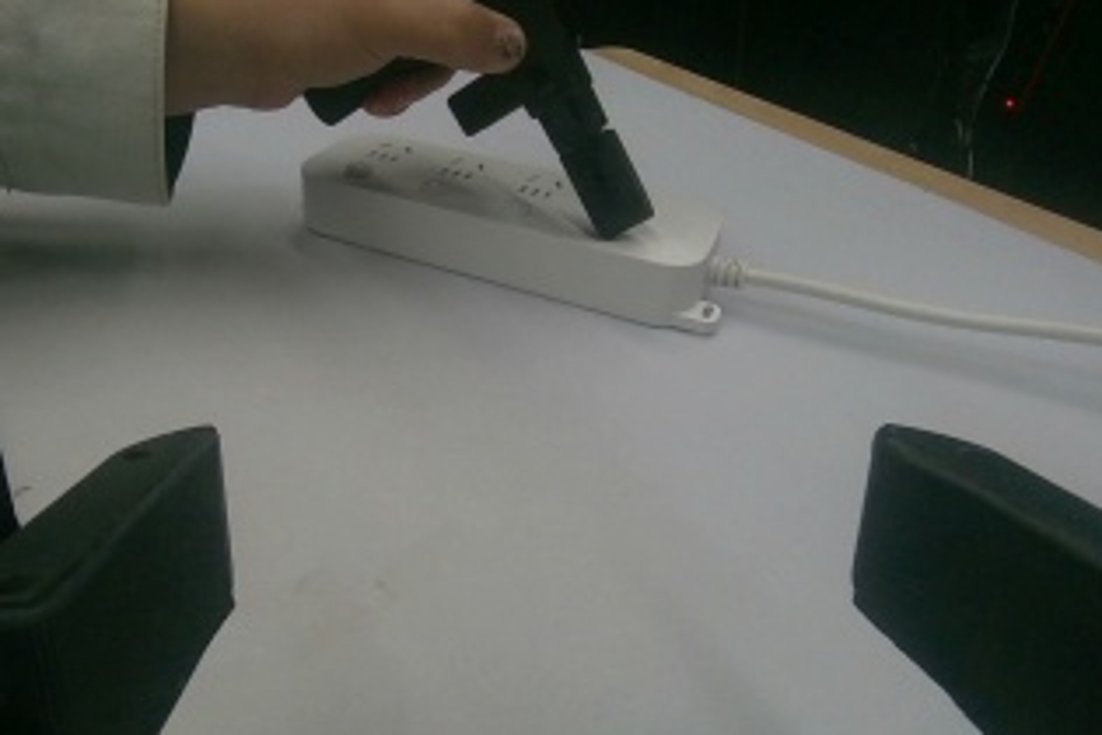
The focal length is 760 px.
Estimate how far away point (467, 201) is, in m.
0.353
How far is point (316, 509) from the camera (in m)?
0.241
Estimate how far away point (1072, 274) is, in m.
0.388
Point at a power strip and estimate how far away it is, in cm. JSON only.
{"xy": [481, 215], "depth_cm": 34.1}
